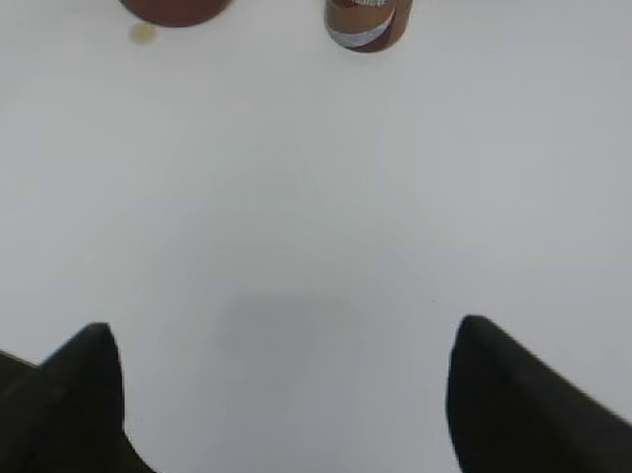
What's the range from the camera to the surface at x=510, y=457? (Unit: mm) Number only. 95
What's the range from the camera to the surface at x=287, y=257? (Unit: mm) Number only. 366
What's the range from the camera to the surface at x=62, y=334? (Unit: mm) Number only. 342
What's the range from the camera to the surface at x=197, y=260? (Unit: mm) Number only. 363
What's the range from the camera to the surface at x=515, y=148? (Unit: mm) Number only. 403
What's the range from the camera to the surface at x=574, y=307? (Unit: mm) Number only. 359
